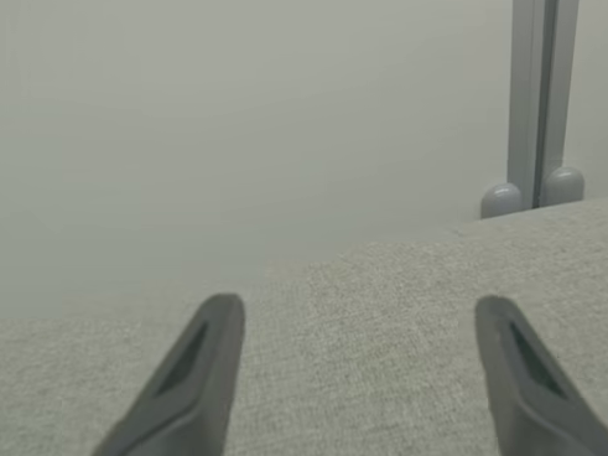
The distance between the lens and the surface at (290, 131) is 20.3 inches.
The distance separating the surface at (161, 91) and the surface at (102, 10) is roughly 2.7 inches.
From the look of it, the surface at (238, 9) is 18.5 inches from the camera.
The surface at (17, 140) and the surface at (284, 47) sit about 8.6 inches from each other.
The direct distance between the surface at (586, 36) and the surface at (290, 131) works out to 10.7 inches.
The depth of the surface at (17, 140) is 19.7 inches.
